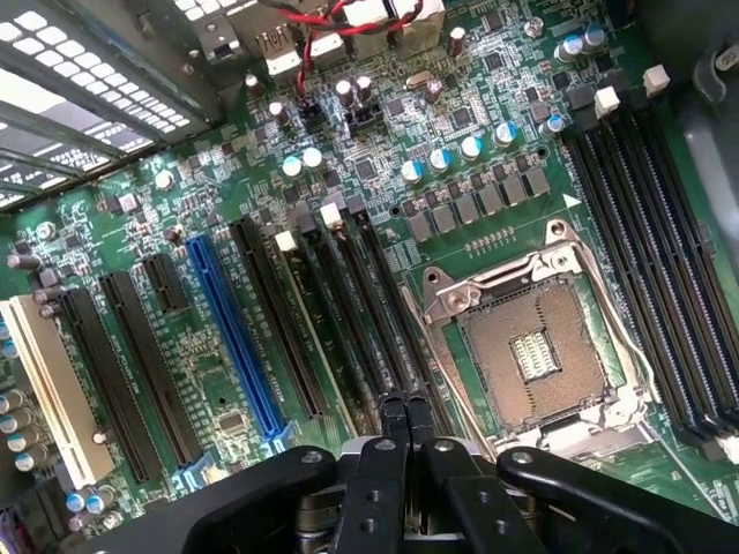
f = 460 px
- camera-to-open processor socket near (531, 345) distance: 19 cm
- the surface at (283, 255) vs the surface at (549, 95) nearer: the surface at (283, 255)
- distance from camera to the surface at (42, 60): 12 cm
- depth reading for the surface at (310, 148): 19 cm
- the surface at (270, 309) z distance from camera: 19 cm
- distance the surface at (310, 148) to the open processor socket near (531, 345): 13 cm
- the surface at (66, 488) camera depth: 20 cm
